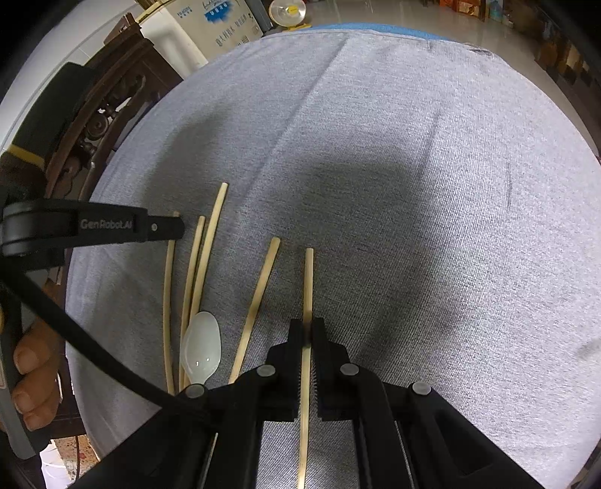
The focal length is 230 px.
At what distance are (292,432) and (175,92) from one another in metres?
0.47

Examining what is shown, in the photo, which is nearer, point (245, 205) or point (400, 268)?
point (400, 268)

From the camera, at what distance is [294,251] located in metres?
0.14

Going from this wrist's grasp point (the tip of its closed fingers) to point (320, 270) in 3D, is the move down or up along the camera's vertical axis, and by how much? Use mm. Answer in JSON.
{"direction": "up", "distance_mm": 33}

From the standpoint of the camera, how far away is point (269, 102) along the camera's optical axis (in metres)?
0.18

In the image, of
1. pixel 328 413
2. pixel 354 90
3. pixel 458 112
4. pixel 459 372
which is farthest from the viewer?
pixel 354 90

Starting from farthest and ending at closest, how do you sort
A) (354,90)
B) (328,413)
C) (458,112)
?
(354,90) → (458,112) → (328,413)

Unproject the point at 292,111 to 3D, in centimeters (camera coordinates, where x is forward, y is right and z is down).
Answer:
(16.9, -1.1, -13.4)

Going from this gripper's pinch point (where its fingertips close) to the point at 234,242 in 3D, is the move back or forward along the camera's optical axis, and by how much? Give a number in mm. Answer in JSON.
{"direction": "forward", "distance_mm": 24}

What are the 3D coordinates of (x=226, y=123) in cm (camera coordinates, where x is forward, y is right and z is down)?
(19.0, -7.8, -14.1)

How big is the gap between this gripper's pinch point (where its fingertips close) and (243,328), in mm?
41

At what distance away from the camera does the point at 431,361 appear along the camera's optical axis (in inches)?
4.12

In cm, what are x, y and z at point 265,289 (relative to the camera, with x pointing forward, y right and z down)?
(14.0, -2.4, 1.5)

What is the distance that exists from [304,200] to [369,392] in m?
0.12

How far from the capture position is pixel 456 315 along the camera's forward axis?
0.11 metres

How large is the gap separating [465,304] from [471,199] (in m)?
0.07

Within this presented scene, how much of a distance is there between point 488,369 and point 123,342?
30.3 cm

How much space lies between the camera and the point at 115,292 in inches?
7.39

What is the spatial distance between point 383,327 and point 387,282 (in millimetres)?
25

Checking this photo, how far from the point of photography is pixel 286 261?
140mm

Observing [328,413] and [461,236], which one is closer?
[328,413]

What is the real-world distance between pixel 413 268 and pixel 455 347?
52 mm

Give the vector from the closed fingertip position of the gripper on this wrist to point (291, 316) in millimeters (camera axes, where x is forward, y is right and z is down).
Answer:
(2, -9, -6)

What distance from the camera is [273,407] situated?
0.215 ft

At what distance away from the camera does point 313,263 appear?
0.439ft

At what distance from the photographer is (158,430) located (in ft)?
0.14

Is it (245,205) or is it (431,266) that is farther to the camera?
(245,205)
